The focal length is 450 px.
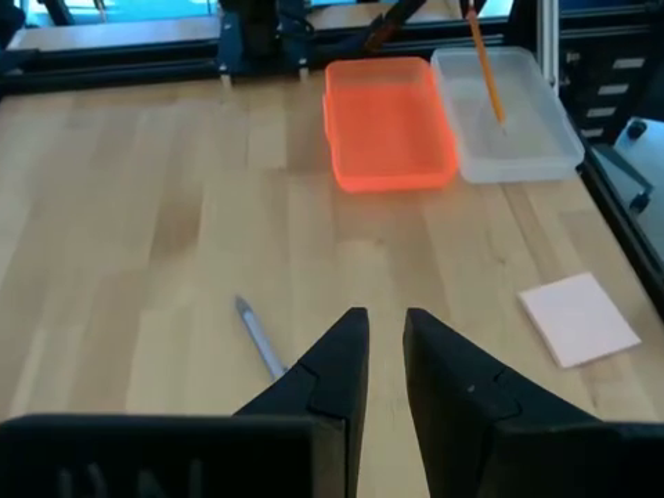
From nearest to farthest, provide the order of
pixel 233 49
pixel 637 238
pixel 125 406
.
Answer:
1. pixel 125 406
2. pixel 637 238
3. pixel 233 49

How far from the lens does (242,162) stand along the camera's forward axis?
1.748ft

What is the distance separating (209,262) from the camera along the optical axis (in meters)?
0.450

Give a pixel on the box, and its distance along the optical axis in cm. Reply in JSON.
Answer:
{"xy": [516, 125], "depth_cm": 55.3}

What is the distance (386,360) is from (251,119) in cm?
36.1

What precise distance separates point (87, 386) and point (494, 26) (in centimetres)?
68.8

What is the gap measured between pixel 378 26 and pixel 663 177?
57.83 inches

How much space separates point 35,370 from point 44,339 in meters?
0.029

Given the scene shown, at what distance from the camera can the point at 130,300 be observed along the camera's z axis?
427mm

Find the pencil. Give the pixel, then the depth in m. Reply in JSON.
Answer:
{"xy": [487, 76], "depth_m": 0.555}

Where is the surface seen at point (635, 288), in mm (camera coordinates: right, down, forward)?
(289, 37, 413)

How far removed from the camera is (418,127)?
0.553 metres

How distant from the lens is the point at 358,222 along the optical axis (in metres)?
0.472

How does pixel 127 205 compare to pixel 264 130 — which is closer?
pixel 127 205

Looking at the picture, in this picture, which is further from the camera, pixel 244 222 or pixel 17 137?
pixel 17 137

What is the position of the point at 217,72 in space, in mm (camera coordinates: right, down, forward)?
(-155, -239, 613)

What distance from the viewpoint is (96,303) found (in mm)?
426

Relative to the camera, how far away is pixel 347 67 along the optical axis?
1.959 feet

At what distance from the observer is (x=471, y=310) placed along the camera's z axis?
406 mm
